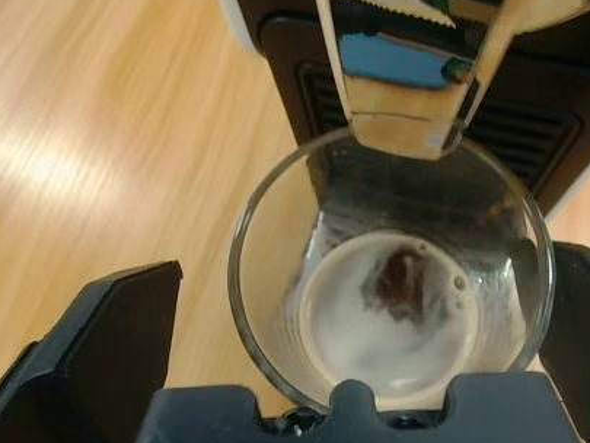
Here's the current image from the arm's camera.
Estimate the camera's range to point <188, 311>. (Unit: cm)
21.5 centimeters

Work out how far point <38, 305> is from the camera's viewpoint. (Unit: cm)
23.2 centimeters

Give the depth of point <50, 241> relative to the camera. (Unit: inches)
9.7 inches

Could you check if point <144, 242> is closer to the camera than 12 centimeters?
No

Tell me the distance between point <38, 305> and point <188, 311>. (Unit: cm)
7.8 centimeters

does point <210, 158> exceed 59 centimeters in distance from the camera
No

